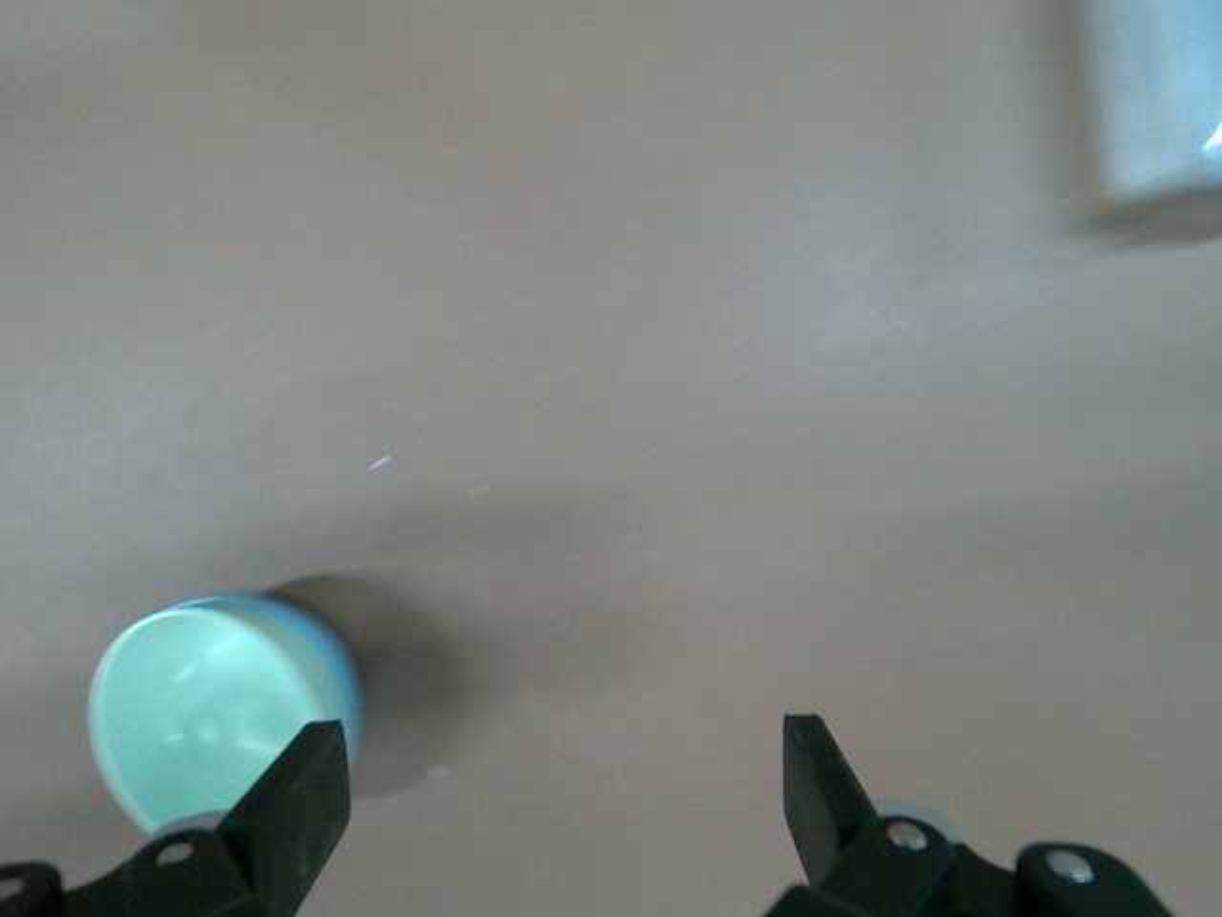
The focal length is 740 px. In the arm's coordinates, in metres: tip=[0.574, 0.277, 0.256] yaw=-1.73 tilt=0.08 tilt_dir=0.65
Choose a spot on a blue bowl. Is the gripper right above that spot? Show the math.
Blue bowl: at (346, 665)
Where the gripper would land: (618, 539)
Gap right in the picture ≈ -0.152 m
Gap up in the picture ≈ -0.067 m
Picture right, in the arm's axes = (cos(yaw), sin(yaw)) = (cos(-1.73), sin(-1.73)) = (-0.159, -0.987)
Picture up, in the arm's axes = (-sin(yaw), cos(yaw)) = (0.987, -0.159)
Move = gap right · picture right + gap up · picture up = -0.152 · (-0.159, -0.987) + (-0.067) · (0.987, -0.159) = (-0.042, 0.161) m
Goal = tip + move = (0.574, 0.277) + (-0.042, 0.161) = (0.532, 0.438) m
Distance to move = √((-0.042)² + 0.161²) = 0.166 m
Lined up (within 0.02 m)? 0.166 ≥ 0.02, so no
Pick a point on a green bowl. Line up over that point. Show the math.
Green bowl: at (193, 717)
Where the gripper would land: (618, 539)
Gap right in the picture ≈ -0.233 m
Gap up in the picture ≈ -0.090 m
Picture right, in the arm's axes = (cos(yaw), sin(yaw)) = (cos(-1.73), sin(-1.73)) = (-0.159, -0.987)
Picture up, in the arm's axes = (-sin(yaw), cos(yaw)) = (0.987, -0.159)
Move = gap right · picture right + gap up · picture up = -0.233 · (-0.159, -0.987) + (-0.090) · (0.987, -0.159) = (-0.052, 0.244) m
Goal = tip + move = (0.574, 0.277) + (-0.052, 0.244) = (0.522, 0.521) m
Distance to move = √((-0.052)² + 0.244²) = 0.249 m
Lined up to begin with (within 0.02 m)? 0.249 ≥ 0.02, so no
